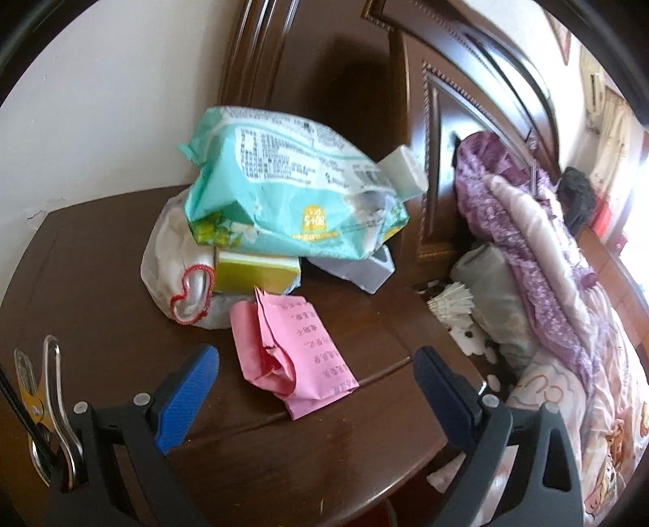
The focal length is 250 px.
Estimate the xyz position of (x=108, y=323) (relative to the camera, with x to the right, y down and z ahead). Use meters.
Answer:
(-0.153, 0.035, 0.135)

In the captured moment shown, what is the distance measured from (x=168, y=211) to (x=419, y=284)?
320 mm

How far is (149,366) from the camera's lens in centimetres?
12.5

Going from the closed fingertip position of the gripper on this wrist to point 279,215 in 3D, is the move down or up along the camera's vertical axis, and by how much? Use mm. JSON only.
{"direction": "up", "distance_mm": 71}

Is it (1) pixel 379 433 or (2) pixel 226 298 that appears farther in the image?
(2) pixel 226 298

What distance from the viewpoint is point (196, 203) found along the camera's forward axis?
11.1cm

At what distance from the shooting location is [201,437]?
0.346 ft

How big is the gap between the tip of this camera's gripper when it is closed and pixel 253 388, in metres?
0.051

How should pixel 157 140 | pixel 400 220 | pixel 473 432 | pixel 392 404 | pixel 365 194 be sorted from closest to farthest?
pixel 473 432, pixel 392 404, pixel 365 194, pixel 400 220, pixel 157 140

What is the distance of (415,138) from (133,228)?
13.05 inches

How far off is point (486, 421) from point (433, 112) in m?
0.327

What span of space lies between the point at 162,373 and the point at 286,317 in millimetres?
90

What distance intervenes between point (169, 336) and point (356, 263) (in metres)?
0.153

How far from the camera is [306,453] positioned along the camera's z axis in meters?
0.114

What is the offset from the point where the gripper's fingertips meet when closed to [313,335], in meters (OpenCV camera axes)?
(0.000, 0.003, 0.023)

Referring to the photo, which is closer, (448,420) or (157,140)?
(448,420)

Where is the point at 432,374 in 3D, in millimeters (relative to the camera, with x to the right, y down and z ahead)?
(49, 41, 88)

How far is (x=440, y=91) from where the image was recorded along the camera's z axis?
9.08 inches

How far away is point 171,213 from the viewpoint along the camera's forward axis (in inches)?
6.10

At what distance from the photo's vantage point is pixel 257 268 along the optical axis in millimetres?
142

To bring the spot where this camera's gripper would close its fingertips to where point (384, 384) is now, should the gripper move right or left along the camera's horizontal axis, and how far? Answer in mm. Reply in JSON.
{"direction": "right", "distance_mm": 50}

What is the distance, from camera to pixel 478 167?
0.298 meters

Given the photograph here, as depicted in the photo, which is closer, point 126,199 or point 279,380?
point 279,380

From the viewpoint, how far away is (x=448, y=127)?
0.843ft

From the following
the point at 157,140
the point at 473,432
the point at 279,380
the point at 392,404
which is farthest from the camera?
the point at 157,140

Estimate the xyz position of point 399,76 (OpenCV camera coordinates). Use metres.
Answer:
(0.097, -0.228, 0.202)

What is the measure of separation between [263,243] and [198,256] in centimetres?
3.8
